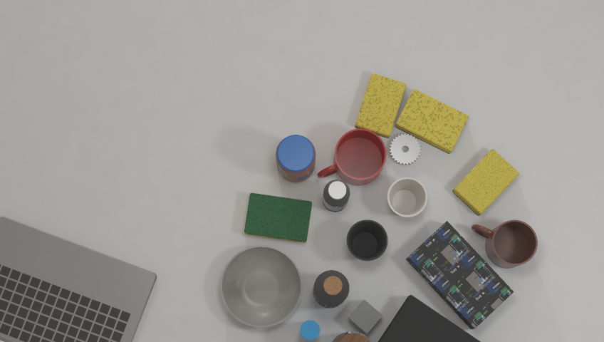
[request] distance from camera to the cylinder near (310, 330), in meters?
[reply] 2.28 m.
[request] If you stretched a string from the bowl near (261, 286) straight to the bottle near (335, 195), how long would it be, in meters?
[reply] 0.24 m.
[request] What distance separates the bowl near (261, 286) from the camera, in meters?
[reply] 2.37 m.
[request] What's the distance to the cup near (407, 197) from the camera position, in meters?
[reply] 2.39 m.
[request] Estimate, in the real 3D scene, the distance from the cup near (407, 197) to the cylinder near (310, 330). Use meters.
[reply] 0.31 m.
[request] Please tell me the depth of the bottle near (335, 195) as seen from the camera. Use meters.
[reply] 2.25 m.
